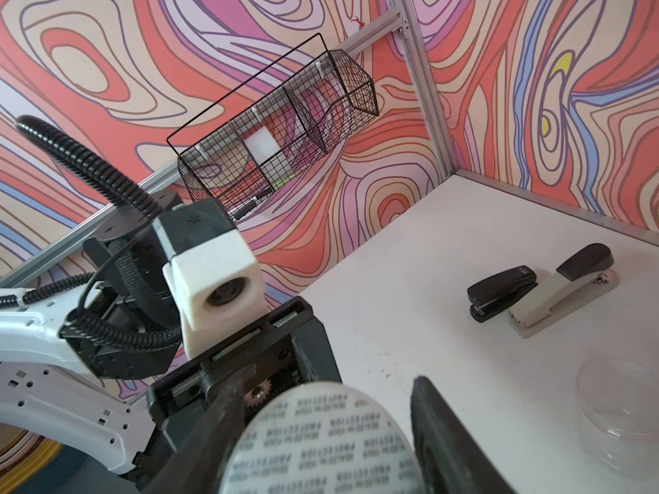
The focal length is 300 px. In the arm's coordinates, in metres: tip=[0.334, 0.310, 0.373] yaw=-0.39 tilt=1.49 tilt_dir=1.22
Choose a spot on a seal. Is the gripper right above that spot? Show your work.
Seal: pixel (317, 440)
Spot straight below the gripper: (333, 395)
Gap right in the picture ≈ -0.002 m
Gap up in the picture ≈ -0.015 m
Picture right, in the arm's axes = (cos(yaw), sin(yaw)) = (cos(-0.39), sin(-0.39)) = (0.925, -0.380)
Picture up, in the arm's axes = (-sin(yaw), cos(yaw)) = (0.380, 0.925)
Move = gap right × picture right + gap up × picture up = -0.002 × (0.925, -0.380) + (-0.015) × (0.380, 0.925) = (-0.008, -0.013) m
New position = tip + move = (0.334, 0.310) + (-0.008, -0.013) = (0.326, 0.297) m
Length of the move = √((-0.008)² + (-0.013)²) = 0.015 m
Lined up (within 0.02 m)? 0.015 < 0.02, so yes
